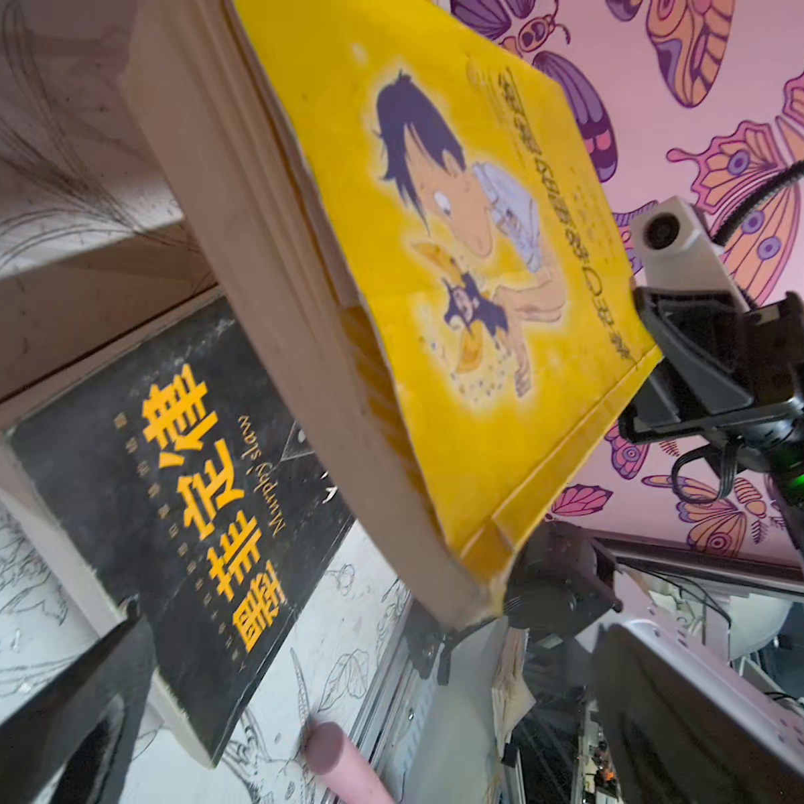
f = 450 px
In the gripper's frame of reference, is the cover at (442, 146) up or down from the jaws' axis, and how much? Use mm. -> Go 89 mm up.
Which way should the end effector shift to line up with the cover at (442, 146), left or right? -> Looks like right.
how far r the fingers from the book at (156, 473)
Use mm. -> That's about 84 mm.
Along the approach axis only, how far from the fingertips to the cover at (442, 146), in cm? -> Roughly 7.9 cm ahead of the tips.
